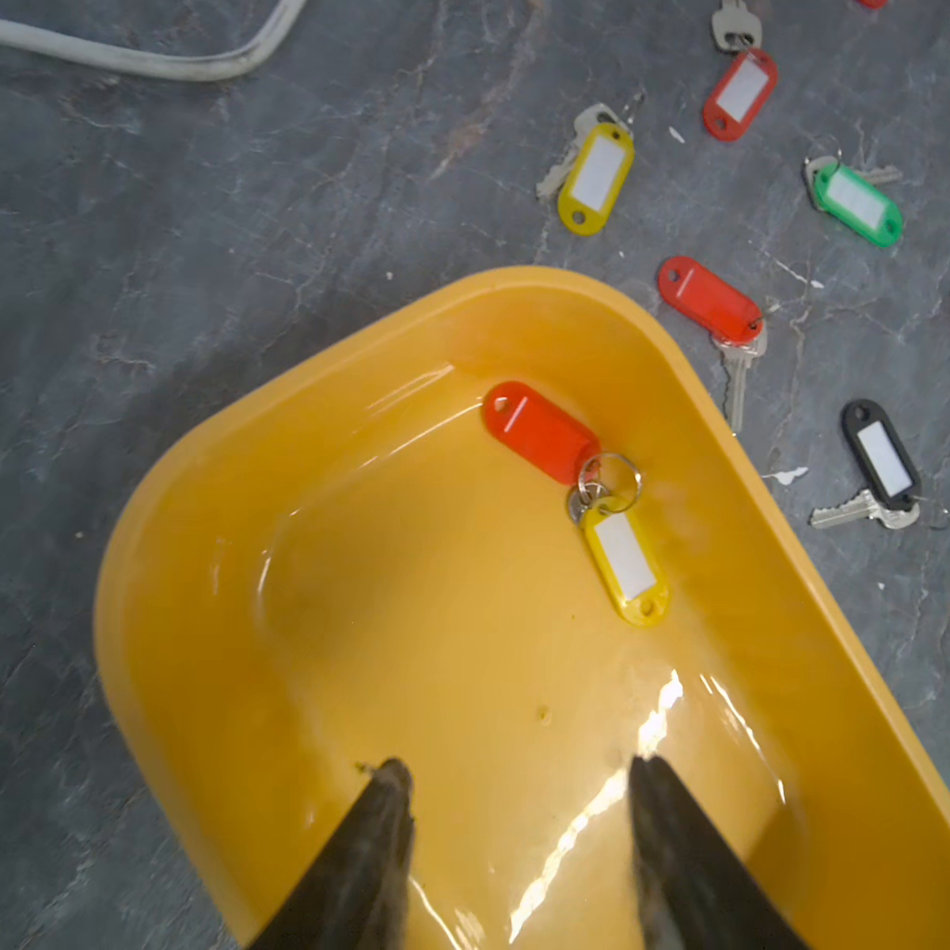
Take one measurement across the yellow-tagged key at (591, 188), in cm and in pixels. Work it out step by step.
Actual size: about 5.1 cm
Edge pixels: (571, 231), (622, 128)
Apparent size = sqrt((622 - 571)^2 + (231 - 128)^2) = 115 px
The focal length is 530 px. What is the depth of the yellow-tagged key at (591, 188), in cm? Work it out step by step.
Distance = focal length * actual size / apparent size = 530 * 5.1 / 115 = 23.5 cm
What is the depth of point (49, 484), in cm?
17.9
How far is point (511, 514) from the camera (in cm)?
20.1
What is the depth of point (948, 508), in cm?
24.0
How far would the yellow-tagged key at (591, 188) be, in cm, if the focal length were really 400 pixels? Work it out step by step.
Distance = focal length * actual size / apparent size = 400 * 5.1 / 115 = 17.7 cm
